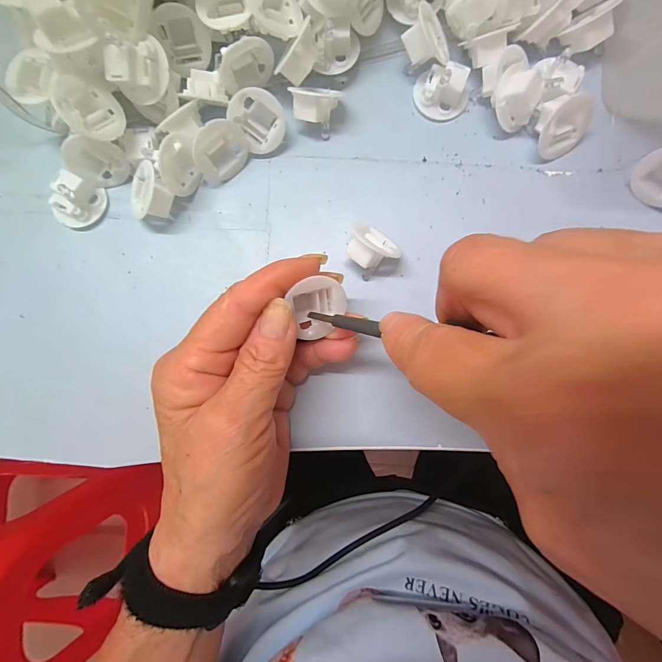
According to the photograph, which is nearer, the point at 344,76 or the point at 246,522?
the point at 246,522

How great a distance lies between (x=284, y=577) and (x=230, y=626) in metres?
0.05

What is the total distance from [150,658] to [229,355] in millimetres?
138

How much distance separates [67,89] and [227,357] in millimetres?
165

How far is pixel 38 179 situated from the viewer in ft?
0.75

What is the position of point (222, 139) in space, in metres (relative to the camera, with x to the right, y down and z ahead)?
(-0.062, -0.109, 0.206)

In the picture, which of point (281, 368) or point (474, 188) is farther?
point (474, 188)

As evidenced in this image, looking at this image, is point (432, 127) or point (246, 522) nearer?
point (246, 522)

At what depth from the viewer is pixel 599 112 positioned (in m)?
0.22

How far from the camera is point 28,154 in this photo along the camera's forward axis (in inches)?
9.10

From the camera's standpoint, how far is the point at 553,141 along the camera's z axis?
0.679 ft

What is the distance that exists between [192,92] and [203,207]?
60 millimetres

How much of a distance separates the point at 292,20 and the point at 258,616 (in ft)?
1.27

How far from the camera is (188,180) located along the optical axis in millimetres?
217

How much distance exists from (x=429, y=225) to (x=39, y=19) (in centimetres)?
21.4

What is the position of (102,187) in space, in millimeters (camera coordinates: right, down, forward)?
(-141, -88, 224)

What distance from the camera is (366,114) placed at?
0.733ft

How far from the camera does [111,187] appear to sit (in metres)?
0.23

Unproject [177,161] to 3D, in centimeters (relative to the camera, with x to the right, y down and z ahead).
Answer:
(-8.8, -9.7, 20.8)

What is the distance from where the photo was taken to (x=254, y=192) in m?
0.22

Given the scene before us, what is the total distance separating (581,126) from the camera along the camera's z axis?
0.676 ft
